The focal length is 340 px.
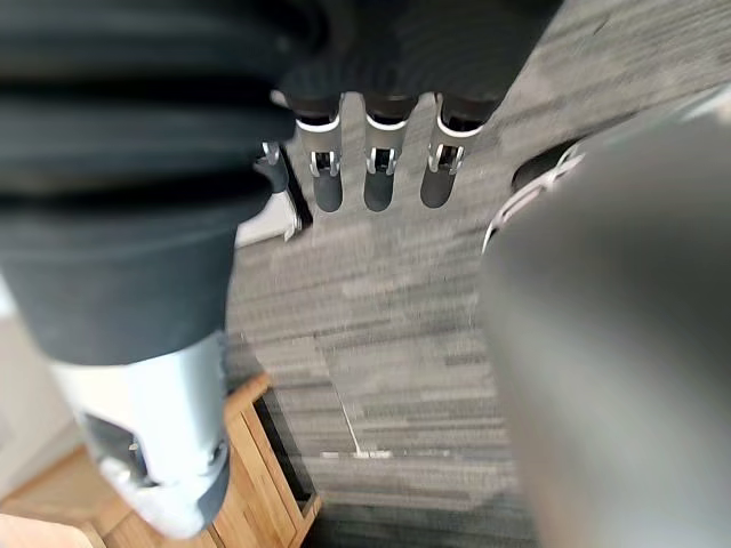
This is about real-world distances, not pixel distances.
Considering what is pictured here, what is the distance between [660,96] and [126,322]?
1.897ft

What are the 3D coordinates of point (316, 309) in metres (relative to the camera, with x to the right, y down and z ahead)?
(-0.084, 0.048, 0.732)

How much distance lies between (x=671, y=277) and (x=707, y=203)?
30 mm

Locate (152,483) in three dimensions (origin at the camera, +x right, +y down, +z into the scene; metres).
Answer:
(-0.048, 0.046, 0.081)

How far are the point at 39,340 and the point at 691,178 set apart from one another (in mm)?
194

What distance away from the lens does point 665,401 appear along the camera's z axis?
0.10 meters

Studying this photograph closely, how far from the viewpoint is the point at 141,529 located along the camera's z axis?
0.59 m

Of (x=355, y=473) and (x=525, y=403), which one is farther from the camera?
(x=355, y=473)

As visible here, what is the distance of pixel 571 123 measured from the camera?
1.456 feet

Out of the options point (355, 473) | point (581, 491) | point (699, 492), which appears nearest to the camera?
point (699, 492)

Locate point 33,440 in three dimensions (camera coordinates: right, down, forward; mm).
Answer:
(-727, 344, 764)

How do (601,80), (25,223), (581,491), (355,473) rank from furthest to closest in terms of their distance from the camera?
1. (355,473)
2. (601,80)
3. (581,491)
4. (25,223)

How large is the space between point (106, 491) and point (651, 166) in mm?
837

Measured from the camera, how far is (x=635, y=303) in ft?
0.38

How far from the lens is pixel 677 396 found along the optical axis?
99mm

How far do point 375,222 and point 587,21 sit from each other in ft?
1.24

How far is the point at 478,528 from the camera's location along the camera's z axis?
0.76 m

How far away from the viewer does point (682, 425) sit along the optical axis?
96 millimetres

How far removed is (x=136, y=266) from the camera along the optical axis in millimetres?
53

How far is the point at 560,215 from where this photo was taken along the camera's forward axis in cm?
15.3

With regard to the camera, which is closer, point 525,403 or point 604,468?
point 604,468

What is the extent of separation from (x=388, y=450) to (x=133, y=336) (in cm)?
81.9
